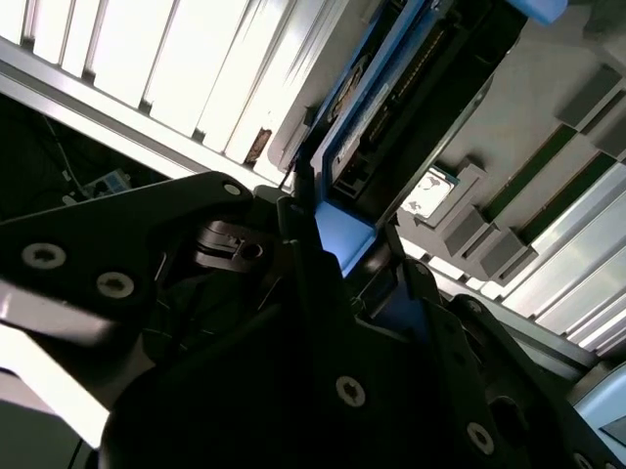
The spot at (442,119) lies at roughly 0.118 metres from the camera.
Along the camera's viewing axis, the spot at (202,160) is 0.282 metres out.
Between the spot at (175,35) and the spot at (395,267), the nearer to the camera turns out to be the spot at (395,267).
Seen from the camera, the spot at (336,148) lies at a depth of 0.146 metres.
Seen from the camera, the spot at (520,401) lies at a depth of 0.093 metres.
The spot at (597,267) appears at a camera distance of 0.311 metres.
